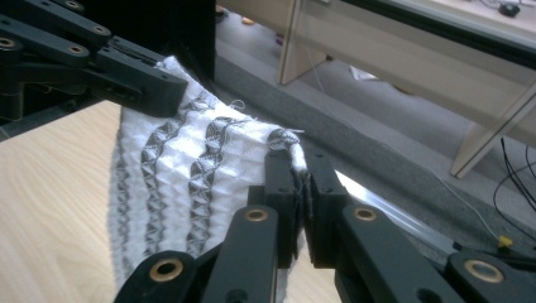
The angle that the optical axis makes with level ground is 45°.
